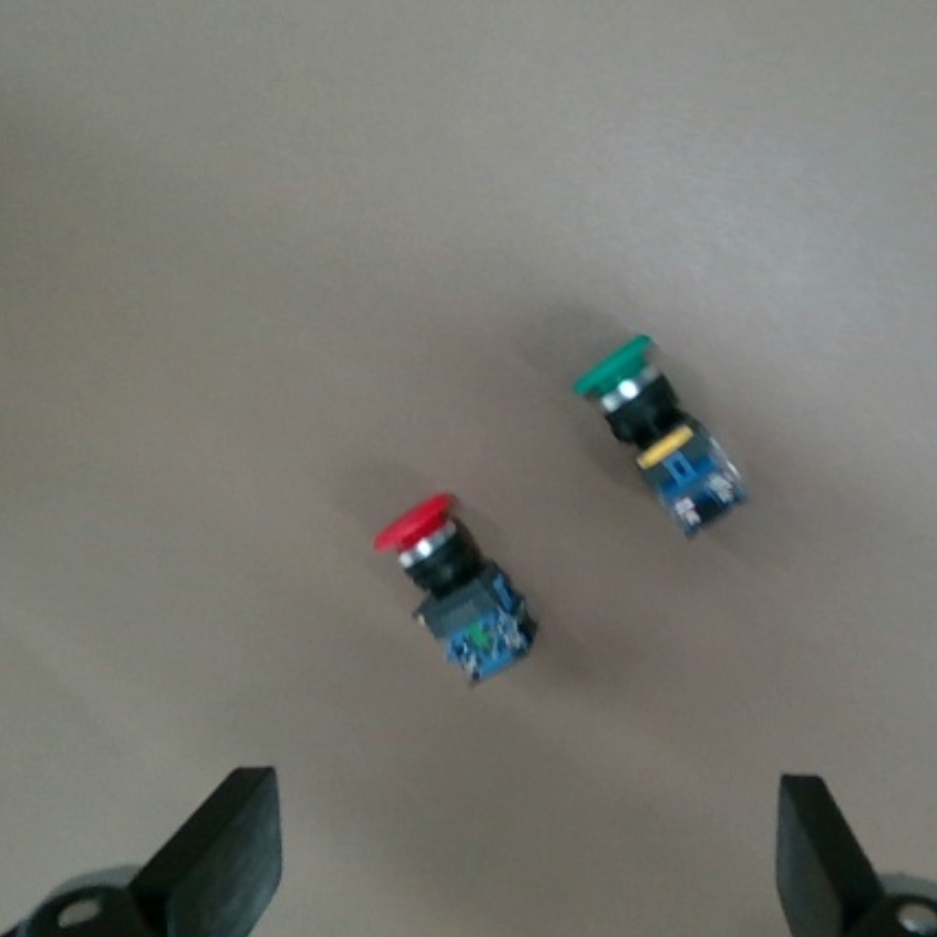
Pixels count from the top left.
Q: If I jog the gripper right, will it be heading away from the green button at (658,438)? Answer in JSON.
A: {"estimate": false}
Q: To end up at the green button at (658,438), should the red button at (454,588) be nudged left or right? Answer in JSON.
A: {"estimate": "right"}
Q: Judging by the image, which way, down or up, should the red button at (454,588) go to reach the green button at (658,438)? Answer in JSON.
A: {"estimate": "up"}
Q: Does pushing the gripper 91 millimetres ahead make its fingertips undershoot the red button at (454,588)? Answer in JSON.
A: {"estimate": true}
